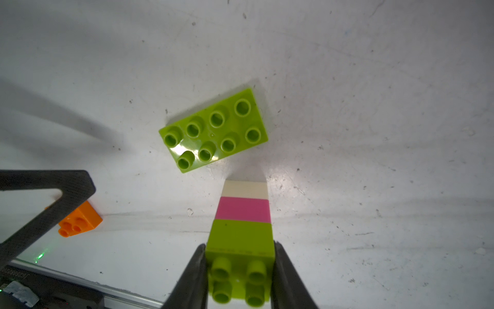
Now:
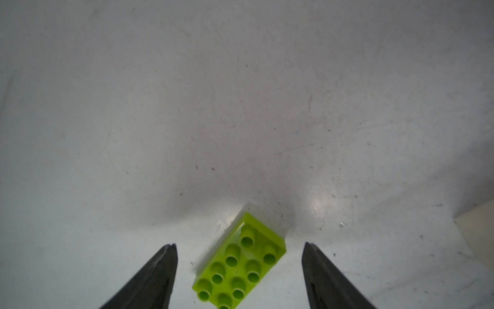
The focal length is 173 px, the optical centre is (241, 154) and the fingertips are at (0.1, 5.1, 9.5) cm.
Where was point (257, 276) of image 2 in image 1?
[233, 147]
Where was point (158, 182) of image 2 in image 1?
out of view
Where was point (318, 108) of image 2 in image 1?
[380, 19]
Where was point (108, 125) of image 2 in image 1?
out of view
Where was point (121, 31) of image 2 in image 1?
out of view
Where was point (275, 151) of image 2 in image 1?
[314, 39]
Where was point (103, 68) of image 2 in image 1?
out of view
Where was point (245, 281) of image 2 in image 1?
[217, 147]
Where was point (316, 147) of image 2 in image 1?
[350, 60]
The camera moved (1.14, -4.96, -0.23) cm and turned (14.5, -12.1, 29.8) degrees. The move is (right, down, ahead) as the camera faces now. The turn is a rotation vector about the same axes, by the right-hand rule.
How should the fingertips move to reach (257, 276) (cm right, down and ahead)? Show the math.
Same point in image 1: (233, 147)
Lens distortion: small, but non-square pixels can throw off triangulation
Depth by eye ≈ 10.7 cm
Right of the camera ≈ 1.0 cm
Down from the camera ≈ 7.0 cm
Offset = (right, down, depth) − fingertips = (1.0, 7.0, 10.7) − (0.1, 5.1, 9.5) = (0.9, 1.9, 1.2) cm
Would the fingertips close on that exact spot? no
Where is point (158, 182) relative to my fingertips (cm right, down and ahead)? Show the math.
Same point in image 1: out of view, so can't triangulate
Depth by eye ≈ 11.5 cm
Right of the camera ≈ -5.5 cm
Down from the camera ≈ 1.7 cm
Offset = (right, down, depth) − fingertips = (-5.5, 1.7, 11.5) − (0.1, 5.1, 9.5) = (-5.6, -3.4, 2.0) cm
Would the fingertips close on that exact spot? no
